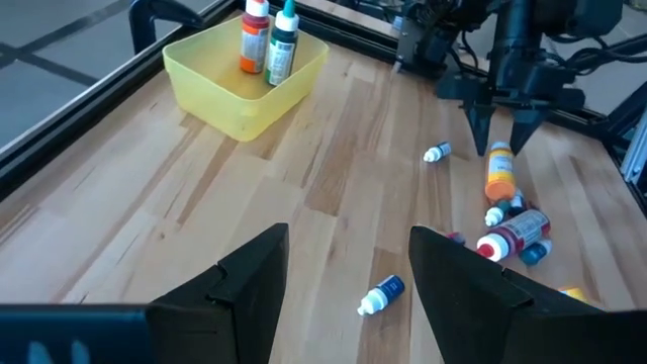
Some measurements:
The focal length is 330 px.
Query: If the orange-labelled bottle @ column 499, row 186 started tipping sideways toward the red-orange bottle @ column 253, row 41, which side of the orange-labelled bottle @ column 499, row 186, left or right as the camera sees it, would need a brace?
Options: left | right
Result: left
Query: To centre the orange-labelled bottle @ column 499, row 186 in a zoomed-in view, which direction should the image itself be dragged, right or left?
Options: left | right
Result: left
